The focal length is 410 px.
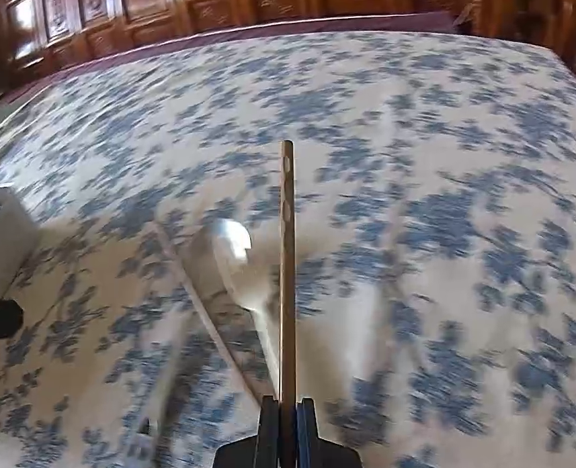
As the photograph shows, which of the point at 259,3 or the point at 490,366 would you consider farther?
the point at 259,3

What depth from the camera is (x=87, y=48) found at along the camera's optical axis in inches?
55.98

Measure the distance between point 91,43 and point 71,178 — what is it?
136.1 cm

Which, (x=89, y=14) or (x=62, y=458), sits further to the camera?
(x=89, y=14)

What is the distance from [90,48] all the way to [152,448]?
168.9cm

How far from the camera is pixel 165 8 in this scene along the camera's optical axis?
1.269 m

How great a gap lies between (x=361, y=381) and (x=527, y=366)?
8.5 cm

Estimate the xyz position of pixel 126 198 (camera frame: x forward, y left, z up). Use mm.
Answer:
(341, 139, 35)

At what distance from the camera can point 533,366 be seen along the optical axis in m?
0.170

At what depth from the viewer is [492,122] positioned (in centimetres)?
34.1

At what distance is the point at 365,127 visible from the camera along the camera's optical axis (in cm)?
35.7

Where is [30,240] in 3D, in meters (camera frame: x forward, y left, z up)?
(0.316, 0.226, 0.003)

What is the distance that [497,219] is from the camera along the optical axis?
0.249 metres

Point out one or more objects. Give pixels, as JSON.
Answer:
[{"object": "chopstick", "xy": [287, 258]}]

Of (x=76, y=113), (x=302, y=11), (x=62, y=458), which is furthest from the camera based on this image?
(x=302, y=11)

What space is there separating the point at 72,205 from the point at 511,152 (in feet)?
1.283

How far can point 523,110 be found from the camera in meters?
0.356

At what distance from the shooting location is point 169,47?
120.3cm
